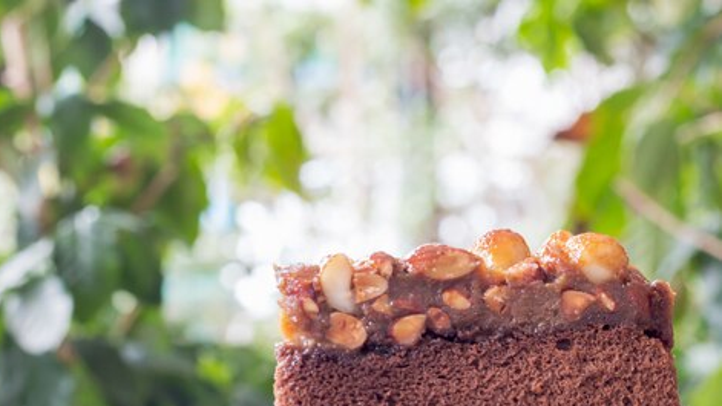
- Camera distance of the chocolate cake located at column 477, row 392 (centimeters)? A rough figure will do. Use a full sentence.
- The distance between the lens and the chocolate cake located at column 477, row 392 is 43 centimeters.
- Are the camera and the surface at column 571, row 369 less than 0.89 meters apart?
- Yes
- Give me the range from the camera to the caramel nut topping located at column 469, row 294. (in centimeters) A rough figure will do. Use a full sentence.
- Seen from the camera, the caramel nut topping located at column 469, row 294 lies at a depth of 42 centimeters.
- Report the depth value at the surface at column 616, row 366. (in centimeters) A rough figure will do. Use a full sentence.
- In camera coordinates, the surface at column 616, row 366 has a depth of 43 centimeters.
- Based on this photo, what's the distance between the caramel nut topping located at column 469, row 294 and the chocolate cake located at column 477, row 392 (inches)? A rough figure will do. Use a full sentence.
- The chocolate cake located at column 477, row 392 lies at a distance from the caramel nut topping located at column 469, row 294 of about 1 inch.
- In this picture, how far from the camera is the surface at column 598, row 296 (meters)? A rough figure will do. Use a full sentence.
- The estimated depth of the surface at column 598, row 296 from the camera is 0.43 meters.
